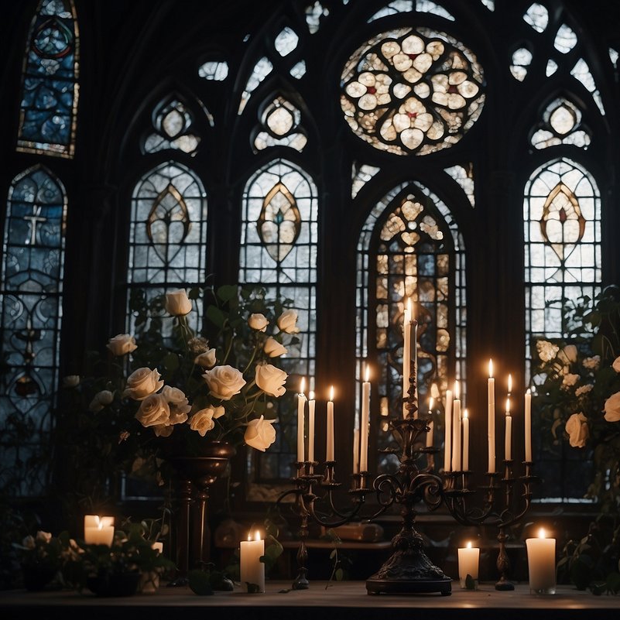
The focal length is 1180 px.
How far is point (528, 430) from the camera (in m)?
4.312
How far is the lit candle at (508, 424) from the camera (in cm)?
434.8
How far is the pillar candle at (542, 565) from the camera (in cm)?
430.9
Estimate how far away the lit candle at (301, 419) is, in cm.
447.3
